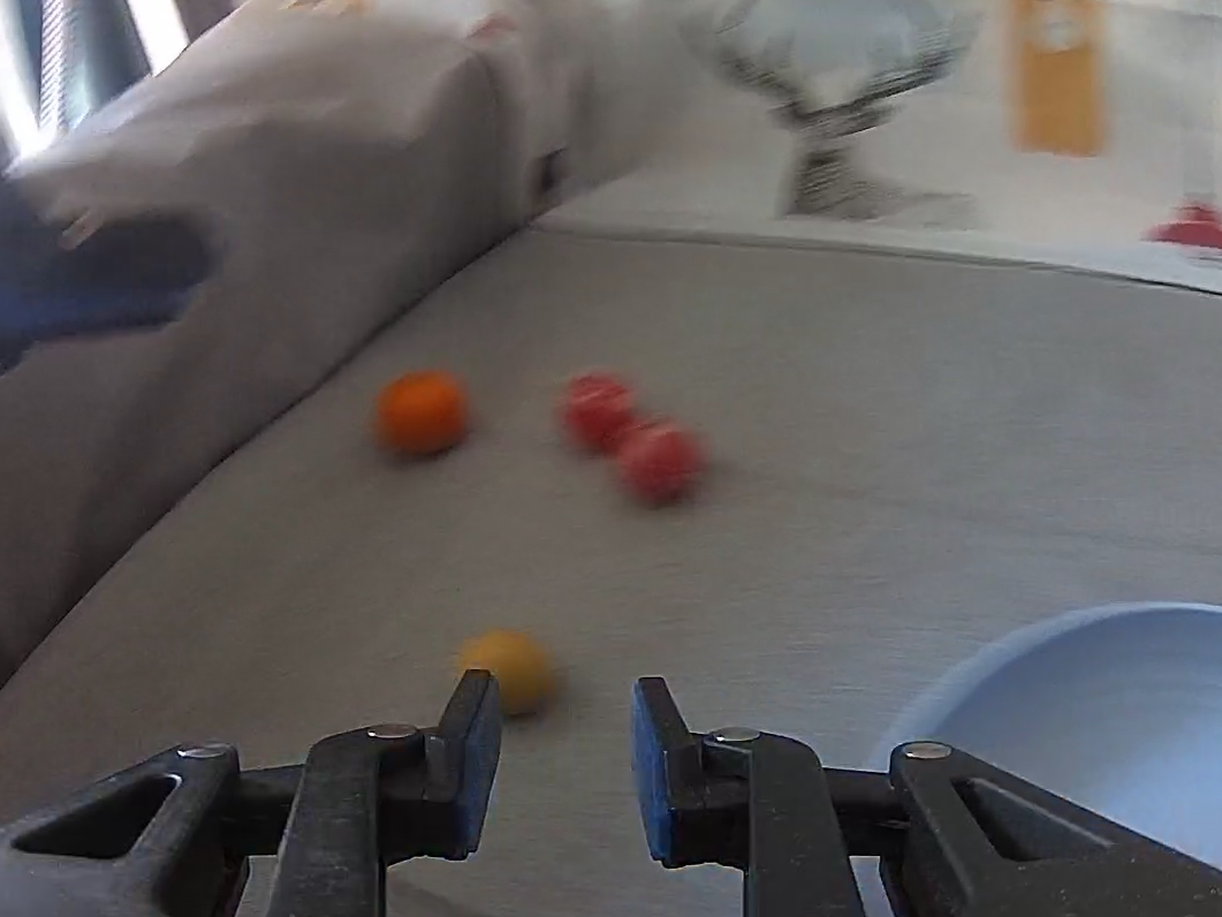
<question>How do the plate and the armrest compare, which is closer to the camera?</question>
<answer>plate</answer>
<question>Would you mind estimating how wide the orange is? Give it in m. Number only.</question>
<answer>0.041</answer>
